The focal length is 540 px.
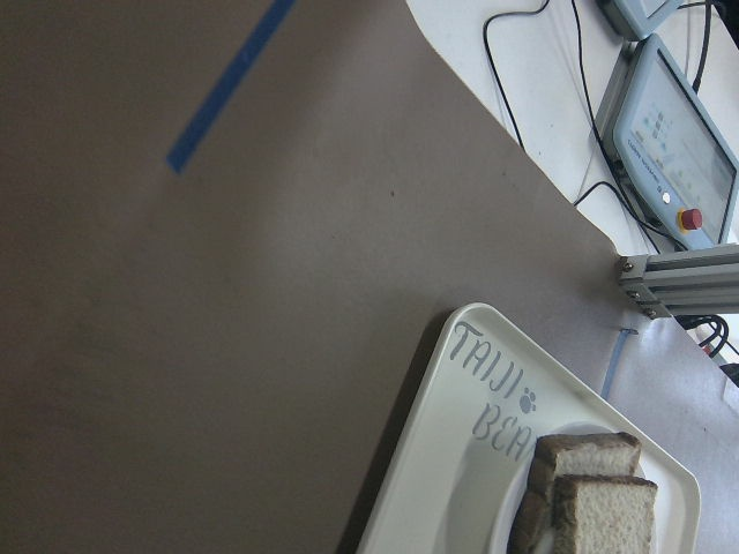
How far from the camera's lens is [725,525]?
1.934 ft

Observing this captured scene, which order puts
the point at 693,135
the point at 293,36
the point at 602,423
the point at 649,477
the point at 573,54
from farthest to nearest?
the point at 693,135 > the point at 573,54 > the point at 649,477 > the point at 602,423 > the point at 293,36

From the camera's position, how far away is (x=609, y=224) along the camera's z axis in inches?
26.75

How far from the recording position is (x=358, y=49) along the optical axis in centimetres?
35.5

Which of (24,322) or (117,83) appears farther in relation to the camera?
(117,83)

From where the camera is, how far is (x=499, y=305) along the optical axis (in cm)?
41.2

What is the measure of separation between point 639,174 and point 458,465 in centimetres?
50.4

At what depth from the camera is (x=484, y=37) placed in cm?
57.1

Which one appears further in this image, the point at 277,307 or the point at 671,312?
the point at 671,312

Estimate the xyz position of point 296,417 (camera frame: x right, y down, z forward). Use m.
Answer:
(-0.042, 0.079, 0.309)

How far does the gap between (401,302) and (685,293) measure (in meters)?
0.29

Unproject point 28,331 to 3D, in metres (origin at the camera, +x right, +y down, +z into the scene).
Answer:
(-0.152, 0.023, 0.239)

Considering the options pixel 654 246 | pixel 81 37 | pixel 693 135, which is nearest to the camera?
pixel 81 37

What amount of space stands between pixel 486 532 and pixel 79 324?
0.996 ft

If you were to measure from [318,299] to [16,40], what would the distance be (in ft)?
0.64

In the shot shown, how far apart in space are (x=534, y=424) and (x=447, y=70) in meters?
0.28

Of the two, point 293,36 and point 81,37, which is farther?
point 293,36

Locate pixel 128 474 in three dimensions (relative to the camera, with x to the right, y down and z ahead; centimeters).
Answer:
(-11.6, 9.4, 25.7)

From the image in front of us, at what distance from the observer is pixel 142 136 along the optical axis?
27.3cm

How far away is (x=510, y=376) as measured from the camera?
1.349 ft

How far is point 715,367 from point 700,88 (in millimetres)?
504

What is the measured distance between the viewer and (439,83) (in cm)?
39.4

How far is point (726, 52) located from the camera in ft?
3.09
